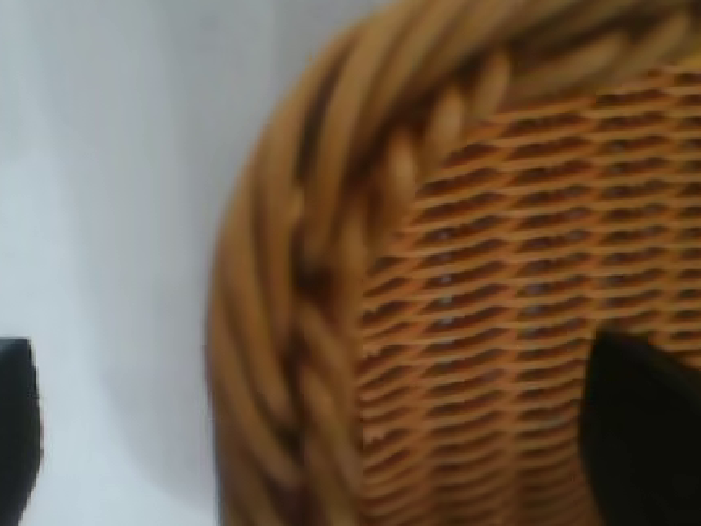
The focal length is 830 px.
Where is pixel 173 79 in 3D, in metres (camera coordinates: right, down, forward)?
(-0.036, -0.037, 0.167)

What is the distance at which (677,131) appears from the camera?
7.94 inches

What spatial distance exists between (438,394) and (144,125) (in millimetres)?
93

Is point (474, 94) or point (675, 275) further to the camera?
point (675, 275)

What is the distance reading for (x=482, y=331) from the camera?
0.200 meters

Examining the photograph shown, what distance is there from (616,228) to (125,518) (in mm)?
134

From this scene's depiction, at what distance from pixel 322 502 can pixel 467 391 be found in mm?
49

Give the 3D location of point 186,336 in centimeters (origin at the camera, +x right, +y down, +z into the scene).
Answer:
(-3.7, 1.6, 18.6)

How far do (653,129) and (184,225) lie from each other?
4.40 inches

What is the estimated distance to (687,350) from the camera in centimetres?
22.3

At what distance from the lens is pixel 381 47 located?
0.174 meters

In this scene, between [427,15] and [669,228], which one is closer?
[427,15]

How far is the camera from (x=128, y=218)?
0.565ft

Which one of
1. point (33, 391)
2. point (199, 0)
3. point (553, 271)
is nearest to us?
point (33, 391)

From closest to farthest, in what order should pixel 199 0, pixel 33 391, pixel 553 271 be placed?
pixel 33 391 → pixel 199 0 → pixel 553 271

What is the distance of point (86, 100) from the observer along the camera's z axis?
16.1 cm

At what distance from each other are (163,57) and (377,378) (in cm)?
8.6

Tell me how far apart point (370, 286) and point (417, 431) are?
0.040m

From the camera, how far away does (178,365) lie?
7.38 inches

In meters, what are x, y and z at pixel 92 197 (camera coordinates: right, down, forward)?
(-0.052, -0.013, 0.168)

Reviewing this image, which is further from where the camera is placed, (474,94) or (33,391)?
(474,94)

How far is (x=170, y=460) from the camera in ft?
0.638

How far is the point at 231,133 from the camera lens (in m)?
0.175
